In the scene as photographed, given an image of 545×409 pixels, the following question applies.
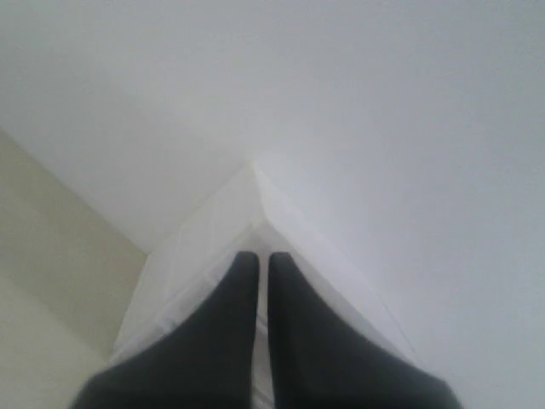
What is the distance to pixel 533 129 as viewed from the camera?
68.5cm

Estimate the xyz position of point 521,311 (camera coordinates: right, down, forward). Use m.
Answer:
(0.459, 0.230, 0.775)

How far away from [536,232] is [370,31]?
1.472 feet

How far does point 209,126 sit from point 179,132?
49 mm

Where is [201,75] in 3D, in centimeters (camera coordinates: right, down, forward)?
(-10.7, -17.0, 64.9)

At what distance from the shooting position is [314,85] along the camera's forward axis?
0.660 meters

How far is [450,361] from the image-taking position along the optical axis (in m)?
0.807

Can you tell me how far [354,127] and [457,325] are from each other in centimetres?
42.6

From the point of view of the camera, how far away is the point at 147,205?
70.4 cm

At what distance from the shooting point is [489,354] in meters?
0.802

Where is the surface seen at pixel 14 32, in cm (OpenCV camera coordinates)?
(-37.6, -22.4, 62.1)

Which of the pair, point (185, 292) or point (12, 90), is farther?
point (12, 90)

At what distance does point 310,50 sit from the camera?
645mm

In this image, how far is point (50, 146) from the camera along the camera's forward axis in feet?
2.201

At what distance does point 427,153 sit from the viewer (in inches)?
27.40

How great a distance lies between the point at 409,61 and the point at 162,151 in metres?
0.414

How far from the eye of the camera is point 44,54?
632 mm

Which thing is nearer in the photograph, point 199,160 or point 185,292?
point 185,292

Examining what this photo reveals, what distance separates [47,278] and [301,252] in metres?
0.303

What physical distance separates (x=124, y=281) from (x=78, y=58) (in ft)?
1.115
